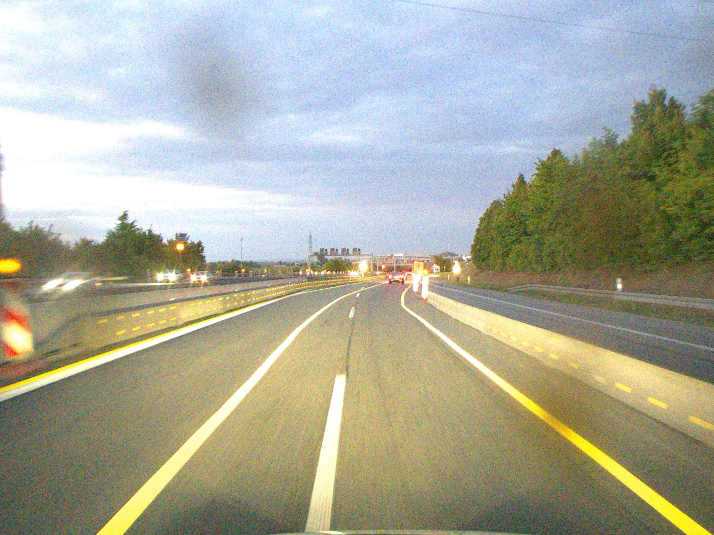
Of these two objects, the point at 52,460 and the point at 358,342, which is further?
the point at 358,342

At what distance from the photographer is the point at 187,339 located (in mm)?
15232

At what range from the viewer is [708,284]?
3203 cm

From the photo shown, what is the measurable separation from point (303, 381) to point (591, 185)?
5487cm

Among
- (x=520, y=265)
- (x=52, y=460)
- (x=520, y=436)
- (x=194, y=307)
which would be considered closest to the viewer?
(x=52, y=460)

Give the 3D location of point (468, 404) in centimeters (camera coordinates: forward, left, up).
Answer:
(822, -128, -149)

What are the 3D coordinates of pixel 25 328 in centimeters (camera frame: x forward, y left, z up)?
(1023, 466, -82)

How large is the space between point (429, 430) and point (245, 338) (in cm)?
953

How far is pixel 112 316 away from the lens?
1375cm

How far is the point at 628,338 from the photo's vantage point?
55.9ft

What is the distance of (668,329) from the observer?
19.8 metres

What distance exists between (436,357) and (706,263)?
2651 centimetres

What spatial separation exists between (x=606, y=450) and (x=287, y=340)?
9.76 meters

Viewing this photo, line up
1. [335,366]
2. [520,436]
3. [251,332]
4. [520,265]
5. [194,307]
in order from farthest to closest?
[520,265], [194,307], [251,332], [335,366], [520,436]

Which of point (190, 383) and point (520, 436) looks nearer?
point (520, 436)

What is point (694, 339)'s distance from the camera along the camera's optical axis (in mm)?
16589

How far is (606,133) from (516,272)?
68.9ft

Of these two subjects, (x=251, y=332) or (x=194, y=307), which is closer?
(x=251, y=332)

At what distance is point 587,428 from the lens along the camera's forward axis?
278 inches

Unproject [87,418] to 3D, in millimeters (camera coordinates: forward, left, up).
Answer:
(7410, 2747, -1470)

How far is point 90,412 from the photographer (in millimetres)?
7635

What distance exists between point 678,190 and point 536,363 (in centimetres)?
2699

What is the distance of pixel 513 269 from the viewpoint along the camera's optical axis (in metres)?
79.3
